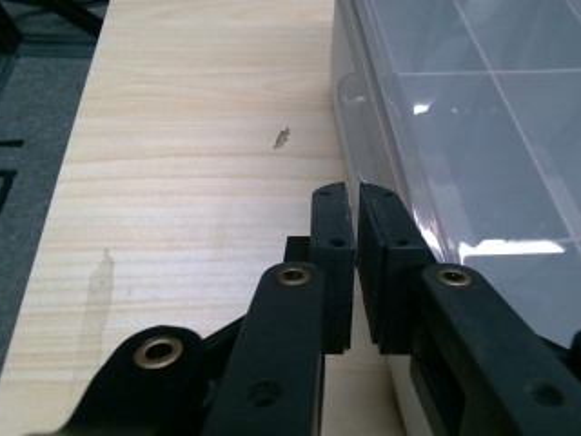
[request] From the camera's point of view, which is nearer: the point at x=222, y=88 or the point at x=64, y=242?
(A) the point at x=222, y=88 (B) the point at x=64, y=242
[reply] (B) the point at x=64, y=242
[request] Determine whether the point at x=11, y=406 is positioned farther from the camera than the point at x=9, y=135.
(A) Yes (B) No
[reply] (B) No
[request] By what amount is the point at x=6, y=77 deeper than the point at x=204, y=324?
(A) 109.9 in (B) 64.9 in (C) 38.4 in (D) 22.7 in
[reply] (C) 38.4 in
[request] Estimate the distance from the camera to the point at x=13, y=253.
(A) 51.0 in (B) 35.1 in (C) 24.2 in
[reply] (B) 35.1 in
[request] Straight-line distance, the point at x=9, y=135 to the point at x=64, y=242?
(A) 75.2 in (B) 42.2 in (C) 134.3 in (D) 239.6 in
[reply] (B) 42.2 in
